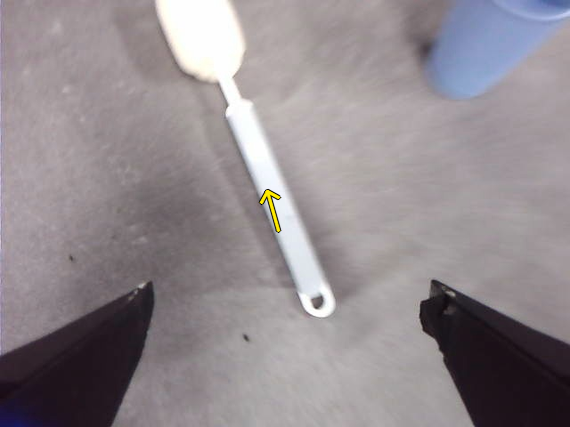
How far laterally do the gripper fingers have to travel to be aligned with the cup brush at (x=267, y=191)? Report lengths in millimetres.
17 millimeters to the left
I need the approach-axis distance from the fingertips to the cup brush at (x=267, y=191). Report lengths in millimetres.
About 161 millimeters
